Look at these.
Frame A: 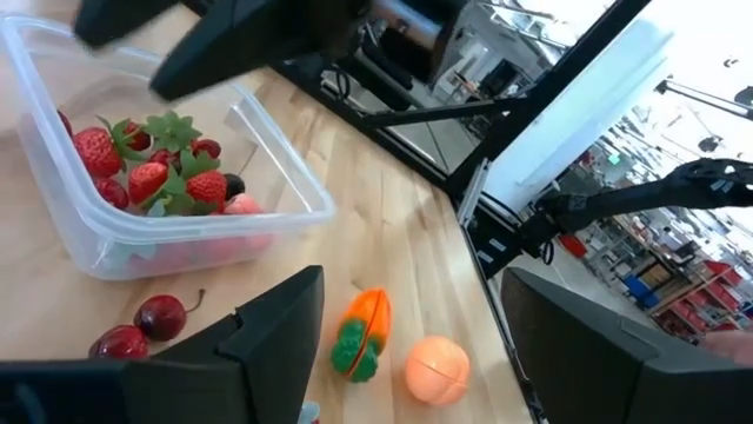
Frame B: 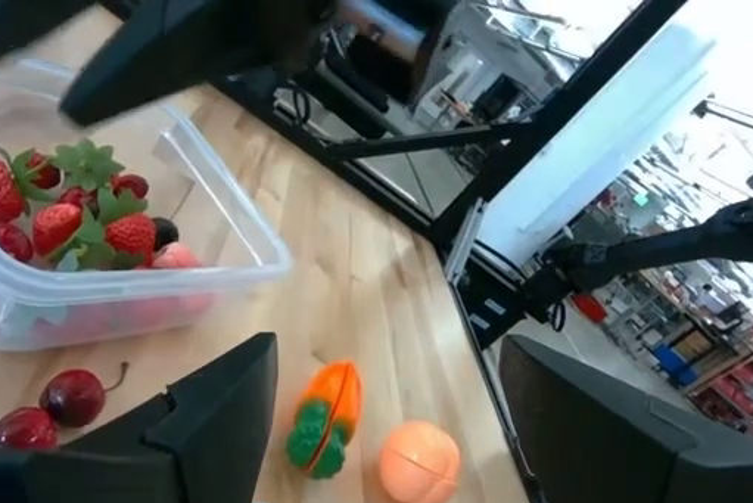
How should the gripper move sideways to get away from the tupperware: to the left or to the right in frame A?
right
